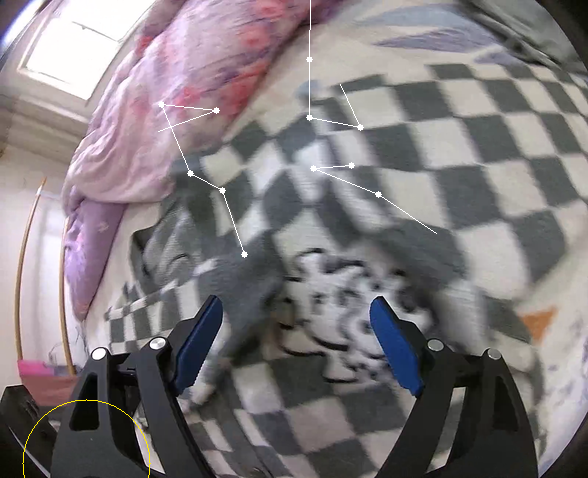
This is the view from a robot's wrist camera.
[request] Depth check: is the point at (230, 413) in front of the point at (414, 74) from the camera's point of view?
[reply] nope
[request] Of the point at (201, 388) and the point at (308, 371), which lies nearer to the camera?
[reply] point at (308, 371)
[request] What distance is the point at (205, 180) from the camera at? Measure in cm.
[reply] 25.9
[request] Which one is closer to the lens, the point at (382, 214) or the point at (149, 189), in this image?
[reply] point at (382, 214)
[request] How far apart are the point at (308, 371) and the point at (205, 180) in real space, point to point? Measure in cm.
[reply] 23.8
